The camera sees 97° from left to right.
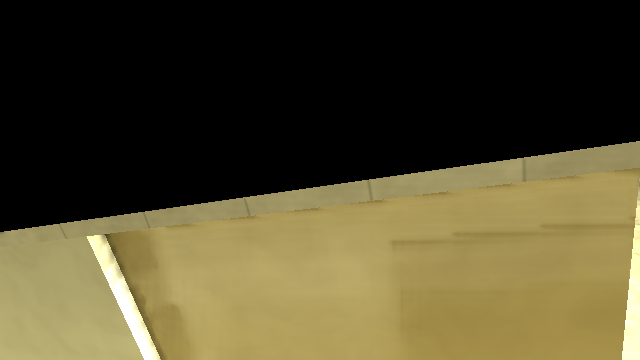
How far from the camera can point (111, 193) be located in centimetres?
231.2

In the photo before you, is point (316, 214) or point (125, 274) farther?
point (125, 274)

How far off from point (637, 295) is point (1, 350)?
6.509 m

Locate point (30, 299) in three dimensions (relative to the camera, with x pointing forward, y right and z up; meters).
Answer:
(1.905, -1.954, -0.806)

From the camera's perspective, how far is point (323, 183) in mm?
1314

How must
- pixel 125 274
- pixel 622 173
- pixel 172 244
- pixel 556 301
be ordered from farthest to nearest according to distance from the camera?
pixel 125 274 > pixel 172 244 > pixel 556 301 > pixel 622 173

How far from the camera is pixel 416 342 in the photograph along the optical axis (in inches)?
61.34

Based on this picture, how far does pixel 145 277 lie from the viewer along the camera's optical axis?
1.787m

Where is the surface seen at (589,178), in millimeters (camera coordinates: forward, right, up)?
(1159, 1107, 6)

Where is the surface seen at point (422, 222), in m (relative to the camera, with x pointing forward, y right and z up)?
(1.346, 0.489, -0.203)

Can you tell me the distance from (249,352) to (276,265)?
710mm

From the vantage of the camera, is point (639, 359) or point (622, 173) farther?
point (639, 359)

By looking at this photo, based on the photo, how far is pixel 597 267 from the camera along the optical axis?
4.134 ft

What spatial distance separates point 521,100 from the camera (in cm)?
258.9

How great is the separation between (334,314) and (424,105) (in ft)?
11.454

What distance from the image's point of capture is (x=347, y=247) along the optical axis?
1.460 metres

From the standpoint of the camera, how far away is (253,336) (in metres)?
1.769

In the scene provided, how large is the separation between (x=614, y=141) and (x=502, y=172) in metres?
0.397

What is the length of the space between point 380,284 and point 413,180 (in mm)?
629

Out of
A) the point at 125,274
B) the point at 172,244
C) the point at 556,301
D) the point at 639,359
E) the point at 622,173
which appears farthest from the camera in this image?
the point at 639,359

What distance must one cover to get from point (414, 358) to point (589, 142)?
1357 millimetres

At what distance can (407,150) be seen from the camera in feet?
5.270
